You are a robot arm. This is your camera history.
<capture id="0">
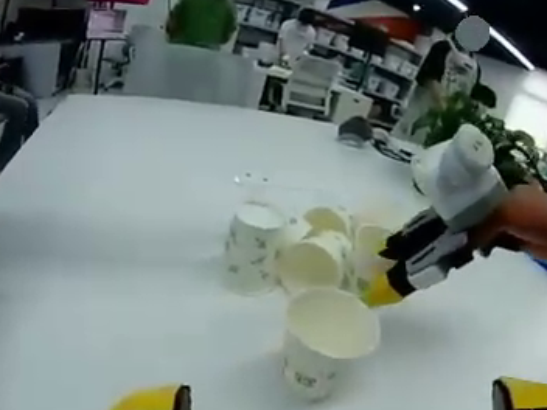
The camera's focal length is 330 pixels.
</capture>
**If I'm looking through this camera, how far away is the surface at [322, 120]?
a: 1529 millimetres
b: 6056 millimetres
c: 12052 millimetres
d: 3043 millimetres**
d

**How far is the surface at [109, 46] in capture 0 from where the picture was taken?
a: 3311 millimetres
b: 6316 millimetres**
a

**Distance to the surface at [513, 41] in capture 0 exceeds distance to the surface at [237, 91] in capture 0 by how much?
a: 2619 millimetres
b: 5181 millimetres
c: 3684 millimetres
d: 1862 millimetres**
a

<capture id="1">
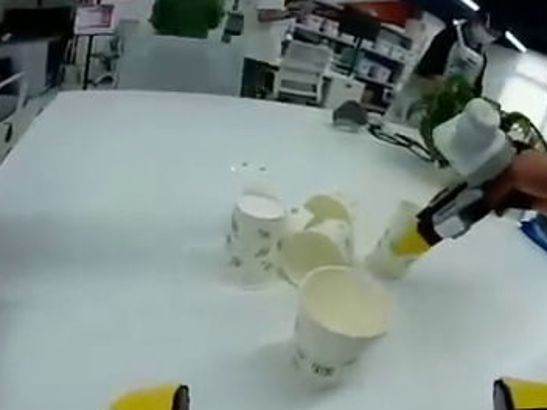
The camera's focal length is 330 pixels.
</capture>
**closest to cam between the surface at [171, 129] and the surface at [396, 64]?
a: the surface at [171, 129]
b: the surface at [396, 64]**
a

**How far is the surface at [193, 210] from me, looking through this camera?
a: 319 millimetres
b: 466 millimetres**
b

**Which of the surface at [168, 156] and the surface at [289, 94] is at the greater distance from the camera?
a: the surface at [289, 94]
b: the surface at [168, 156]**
a

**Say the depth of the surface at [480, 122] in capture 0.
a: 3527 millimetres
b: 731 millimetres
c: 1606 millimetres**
b

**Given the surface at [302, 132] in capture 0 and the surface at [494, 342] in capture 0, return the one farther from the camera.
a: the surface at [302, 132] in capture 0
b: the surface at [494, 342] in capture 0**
a

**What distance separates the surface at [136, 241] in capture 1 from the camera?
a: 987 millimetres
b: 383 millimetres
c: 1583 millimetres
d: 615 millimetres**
b

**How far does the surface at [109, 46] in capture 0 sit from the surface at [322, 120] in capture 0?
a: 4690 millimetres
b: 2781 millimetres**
b

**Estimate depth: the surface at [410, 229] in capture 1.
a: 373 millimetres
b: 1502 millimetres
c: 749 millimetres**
a

